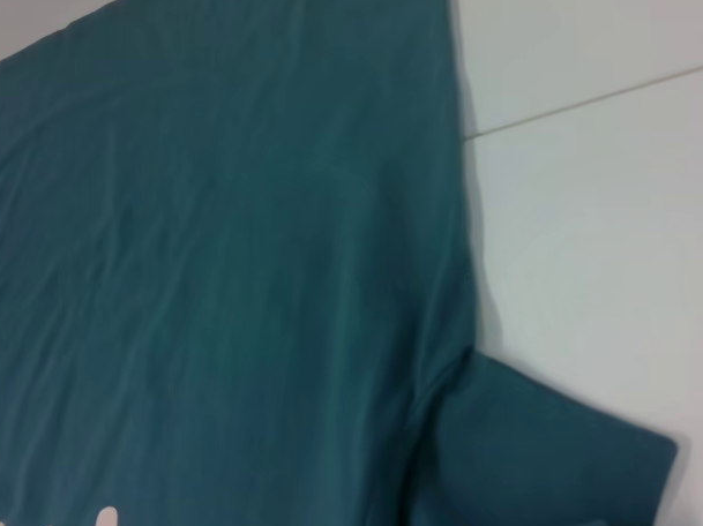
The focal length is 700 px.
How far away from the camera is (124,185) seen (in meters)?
0.468

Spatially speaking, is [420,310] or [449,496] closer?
[449,496]

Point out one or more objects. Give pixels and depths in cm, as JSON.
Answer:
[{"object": "sleeve", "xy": [537, 461], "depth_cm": 24.2}]

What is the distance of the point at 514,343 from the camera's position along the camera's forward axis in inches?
10.77

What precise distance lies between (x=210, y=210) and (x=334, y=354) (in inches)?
5.77

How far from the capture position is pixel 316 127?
40.7 centimetres

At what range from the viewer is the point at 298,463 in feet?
0.923

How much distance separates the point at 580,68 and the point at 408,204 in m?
0.105

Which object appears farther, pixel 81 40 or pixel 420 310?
pixel 81 40

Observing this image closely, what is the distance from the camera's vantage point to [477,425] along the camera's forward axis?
0.845 feet

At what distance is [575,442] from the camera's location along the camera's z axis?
240mm

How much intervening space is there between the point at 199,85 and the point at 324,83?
114mm

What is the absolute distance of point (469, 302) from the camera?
287mm

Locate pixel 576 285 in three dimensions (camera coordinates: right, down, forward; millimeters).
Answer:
(88, 9, 275)

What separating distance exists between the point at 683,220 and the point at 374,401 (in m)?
0.138

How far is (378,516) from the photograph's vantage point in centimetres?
24.5

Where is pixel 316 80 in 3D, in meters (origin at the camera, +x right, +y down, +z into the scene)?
(-0.021, -0.113, 0.434)

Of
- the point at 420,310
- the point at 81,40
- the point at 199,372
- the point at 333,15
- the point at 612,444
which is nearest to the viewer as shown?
the point at 612,444
